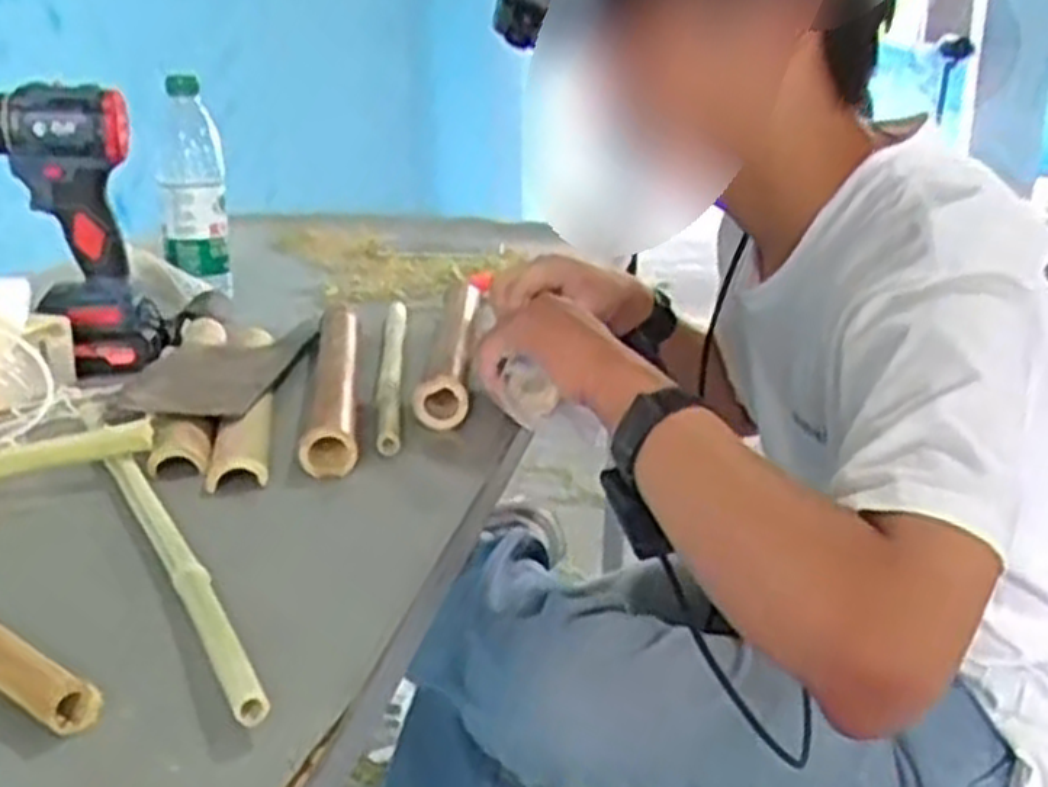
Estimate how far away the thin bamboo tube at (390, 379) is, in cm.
89.6
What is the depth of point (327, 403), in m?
0.799
